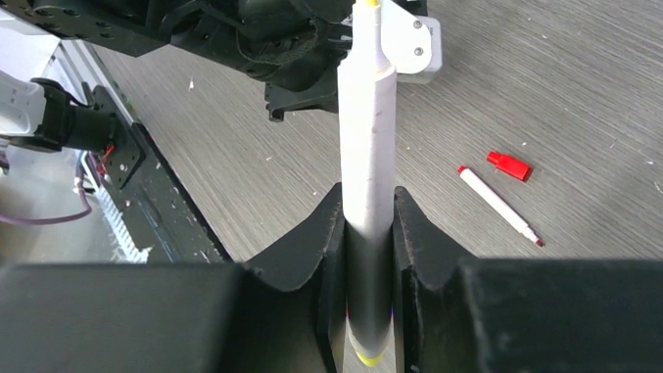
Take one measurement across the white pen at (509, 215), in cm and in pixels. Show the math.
Physical size ≈ 8.7 cm
Edges: (459, 168), (543, 246)
Apparent size = √((543 - 459)² + (246 - 168)²) = 115 px
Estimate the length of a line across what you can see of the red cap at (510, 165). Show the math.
Physical size ≈ 3.6 cm
Edges: (488, 154), (529, 175)
Apparent size = √((529 - 488)² + (175 - 154)²) = 46 px
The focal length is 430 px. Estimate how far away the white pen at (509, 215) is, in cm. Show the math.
Distance from the camera = focal length × physical size / apparent size = 430 × 8.7 / 115 = 32.5 cm
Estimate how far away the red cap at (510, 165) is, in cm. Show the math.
Distance from the camera = focal length × physical size / apparent size = 430 × 3.6 / 46 = 33.7 cm
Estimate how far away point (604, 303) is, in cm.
3.2
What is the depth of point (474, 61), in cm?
37.5
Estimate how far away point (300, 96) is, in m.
0.328
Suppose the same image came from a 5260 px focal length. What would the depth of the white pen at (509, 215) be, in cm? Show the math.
Distance from the camera = focal length × physical size / apparent size = 5260 × 8.7 / 115 = 397.9 cm
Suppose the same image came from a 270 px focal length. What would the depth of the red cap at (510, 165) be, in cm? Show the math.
Distance from the camera = focal length × physical size / apparent size = 270 × 3.6 / 46 = 21.1 cm
